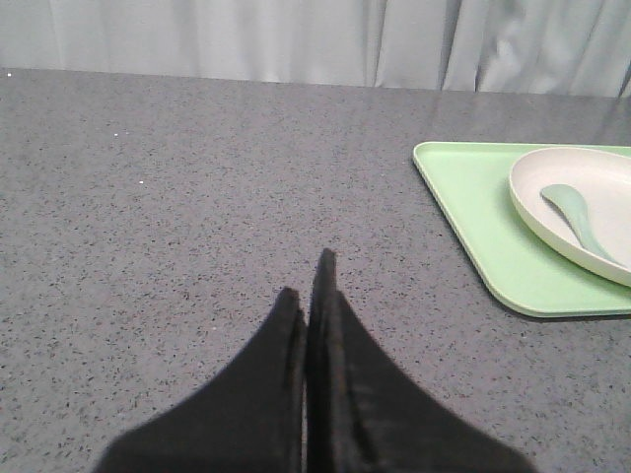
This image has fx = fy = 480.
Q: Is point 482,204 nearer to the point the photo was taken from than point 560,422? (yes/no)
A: No
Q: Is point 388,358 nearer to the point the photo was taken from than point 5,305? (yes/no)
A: Yes
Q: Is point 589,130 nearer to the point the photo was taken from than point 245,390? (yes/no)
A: No
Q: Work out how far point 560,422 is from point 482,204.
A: 0.234 meters
